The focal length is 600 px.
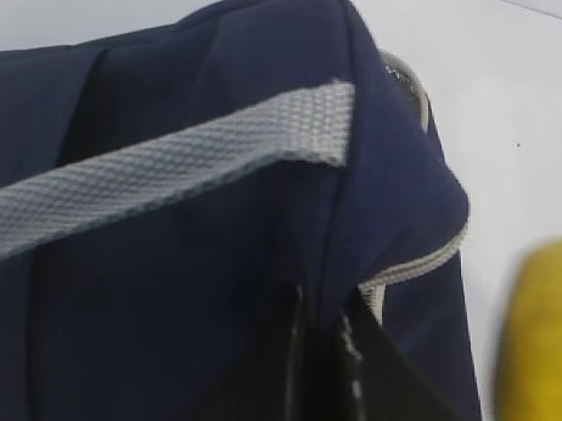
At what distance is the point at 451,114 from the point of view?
0.560 metres

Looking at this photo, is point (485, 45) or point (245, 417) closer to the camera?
point (245, 417)

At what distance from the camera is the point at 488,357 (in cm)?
51.7

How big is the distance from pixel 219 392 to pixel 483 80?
0.583 metres

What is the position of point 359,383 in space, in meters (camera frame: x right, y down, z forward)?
(0.011, 0.023, 0.082)

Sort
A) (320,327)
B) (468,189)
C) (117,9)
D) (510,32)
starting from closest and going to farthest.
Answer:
(320,327), (117,9), (468,189), (510,32)

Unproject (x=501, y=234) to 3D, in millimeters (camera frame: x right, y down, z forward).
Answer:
(210, 22, 565)

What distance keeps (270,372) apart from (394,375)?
1.7 centimetres

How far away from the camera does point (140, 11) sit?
39.3 centimetres

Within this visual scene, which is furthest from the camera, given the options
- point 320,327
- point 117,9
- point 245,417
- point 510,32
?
point 510,32

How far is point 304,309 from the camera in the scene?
4.12 inches

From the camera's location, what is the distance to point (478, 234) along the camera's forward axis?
545 millimetres

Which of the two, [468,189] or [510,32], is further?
[510,32]

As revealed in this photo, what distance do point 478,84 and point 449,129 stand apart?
79 mm

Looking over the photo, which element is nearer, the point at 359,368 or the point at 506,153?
the point at 359,368

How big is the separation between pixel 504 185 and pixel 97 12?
1.330ft

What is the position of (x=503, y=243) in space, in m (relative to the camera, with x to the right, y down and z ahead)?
(0.210, 0.031, 0.562)

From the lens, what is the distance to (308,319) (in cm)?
10.3

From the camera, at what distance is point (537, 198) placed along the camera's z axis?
0.610 m

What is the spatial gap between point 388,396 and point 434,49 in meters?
0.535

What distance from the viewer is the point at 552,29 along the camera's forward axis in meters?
0.705

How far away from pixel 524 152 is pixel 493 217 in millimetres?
100

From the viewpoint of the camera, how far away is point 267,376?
0.277 feet
